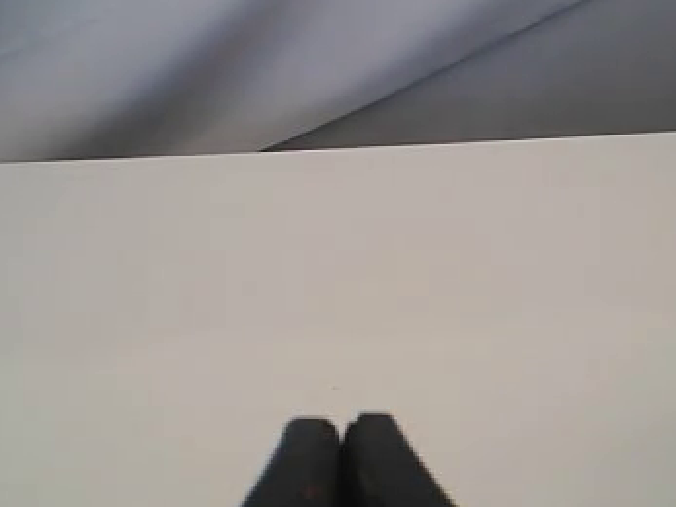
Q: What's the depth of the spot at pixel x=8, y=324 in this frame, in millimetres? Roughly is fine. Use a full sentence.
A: The spot at pixel x=8, y=324 sits 505 mm from the camera.
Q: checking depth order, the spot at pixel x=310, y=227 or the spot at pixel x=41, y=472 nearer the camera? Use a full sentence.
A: Looking at the spot at pixel x=310, y=227 and the spot at pixel x=41, y=472, the camera sits closer to the spot at pixel x=41, y=472.
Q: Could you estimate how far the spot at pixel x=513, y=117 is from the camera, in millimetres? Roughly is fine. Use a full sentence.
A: From where the picture was taken, the spot at pixel x=513, y=117 is about 963 mm away.
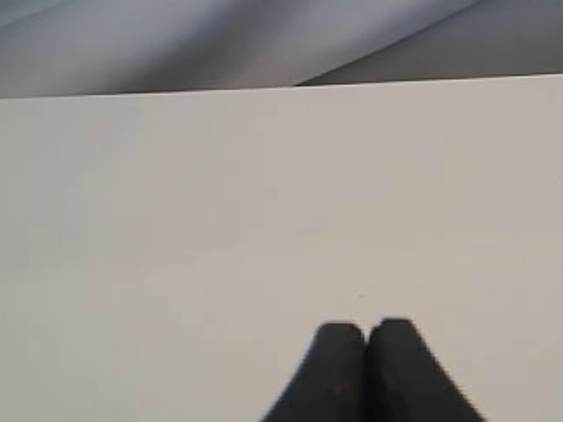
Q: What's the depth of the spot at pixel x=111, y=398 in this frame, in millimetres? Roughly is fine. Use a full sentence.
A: The spot at pixel x=111, y=398 sits 403 mm from the camera.
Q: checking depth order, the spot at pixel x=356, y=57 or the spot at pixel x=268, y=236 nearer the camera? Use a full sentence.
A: Looking at the spot at pixel x=356, y=57 and the spot at pixel x=268, y=236, the camera sits closer to the spot at pixel x=268, y=236.
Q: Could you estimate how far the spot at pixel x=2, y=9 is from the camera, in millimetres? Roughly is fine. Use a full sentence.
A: From where the picture was taken, the spot at pixel x=2, y=9 is about 939 mm away.
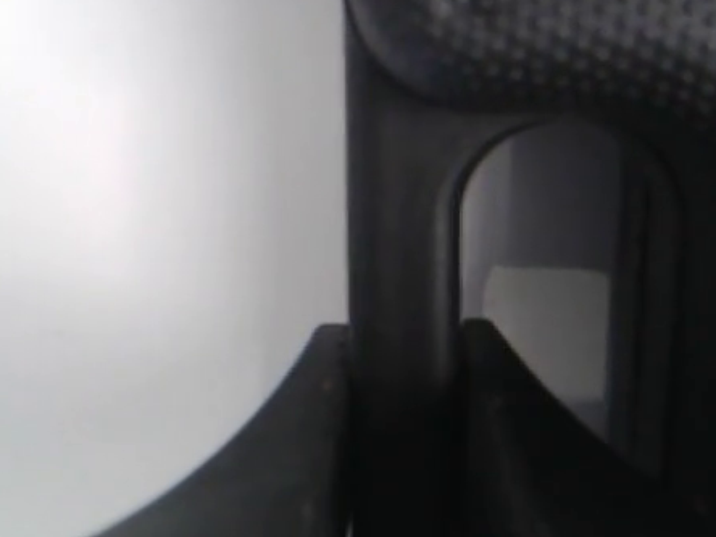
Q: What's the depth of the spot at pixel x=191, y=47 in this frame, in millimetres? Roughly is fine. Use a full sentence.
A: The spot at pixel x=191, y=47 sits 133 mm from the camera.
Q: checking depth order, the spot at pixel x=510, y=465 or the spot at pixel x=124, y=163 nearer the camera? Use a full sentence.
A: Looking at the spot at pixel x=510, y=465 and the spot at pixel x=124, y=163, the camera sits closer to the spot at pixel x=510, y=465.
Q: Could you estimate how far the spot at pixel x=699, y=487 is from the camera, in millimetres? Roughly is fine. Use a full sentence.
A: From where the picture was taken, the spot at pixel x=699, y=487 is about 90 mm away.
